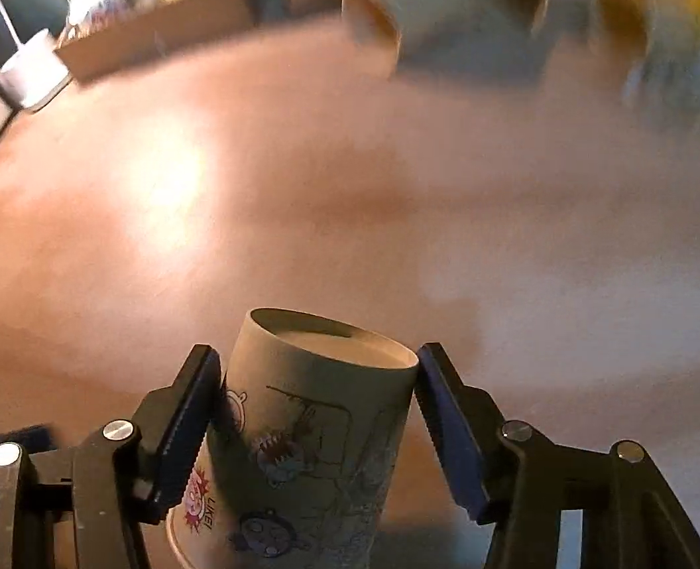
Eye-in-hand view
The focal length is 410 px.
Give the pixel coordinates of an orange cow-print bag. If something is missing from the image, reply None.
None
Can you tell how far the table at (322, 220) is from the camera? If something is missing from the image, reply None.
Depth: 0.24 meters.
